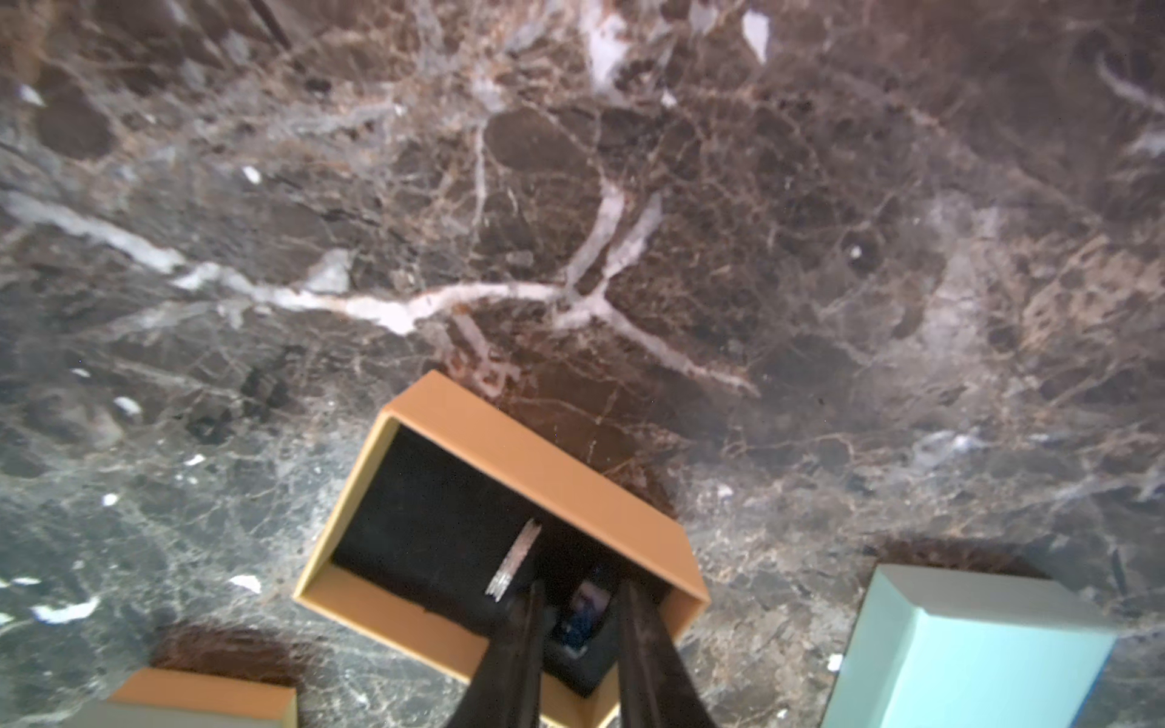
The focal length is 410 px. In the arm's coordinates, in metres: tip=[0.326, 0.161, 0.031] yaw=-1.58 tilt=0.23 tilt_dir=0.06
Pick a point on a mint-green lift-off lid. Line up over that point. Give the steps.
Mint-green lift-off lid: at (972, 650)
Spot straight below the gripper: (579, 602)
Gap right in the picture ≈ 0.098 m
Gap up in the picture ≈ -0.015 m
Picture right, in the arm's axes = (cos(yaw), sin(yaw)) = (cos(-1.58), sin(-1.58)) = (-0.009, -1.000)
Picture up, in the arm's axes = (-sin(yaw), cos(yaw)) = (1.000, -0.009)
Move = gap right × picture right + gap up × picture up = 0.098 × (-0.009, -1.000) + (-0.015) × (1.000, -0.009) = (-0.016, -0.098) m
Goal = tip + move = (0.326, 0.161) + (-0.016, -0.098) = (0.310, 0.063) m
Distance to move = √((-0.016)² + (-0.098)²) = 0.099 m
Lined up to begin with (within 0.02 m)? 0.099 ≥ 0.02, so no
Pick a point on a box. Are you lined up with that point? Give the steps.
Box: at (172, 699)
Spot straight below the gripper: (579, 602)
Gap right in the picture ≈ -0.120 m
Gap up in the picture ≈ -0.043 m
Picture right, in the arm's axes = (cos(yaw), sin(yaw)) = (cos(-1.58), sin(-1.58)) = (-0.009, -1.000)
Picture up, in the arm's axes = (-sin(yaw), cos(yaw)) = (1.000, -0.009)
Move = gap right × picture right + gap up × picture up = -0.120 × (-0.009, -1.000) + (-0.043) × (1.000, -0.009) = (-0.042, 0.120) m
Goal = tip + move = (0.326, 0.161) + (-0.042, 0.120) = (0.284, 0.281) m
Distance to move = √((-0.042)² + 0.120²) = 0.127 m
Lined up (within 0.02 m)? 0.127 ≥ 0.02, so no
